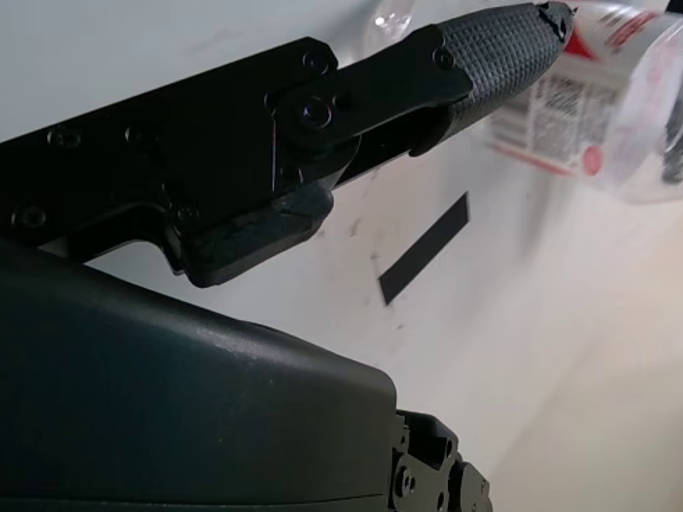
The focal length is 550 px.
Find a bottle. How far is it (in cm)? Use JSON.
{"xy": [658, 106], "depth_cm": 15.5}
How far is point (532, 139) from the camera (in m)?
0.184
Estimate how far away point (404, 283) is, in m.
0.340
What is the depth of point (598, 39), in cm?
16.2
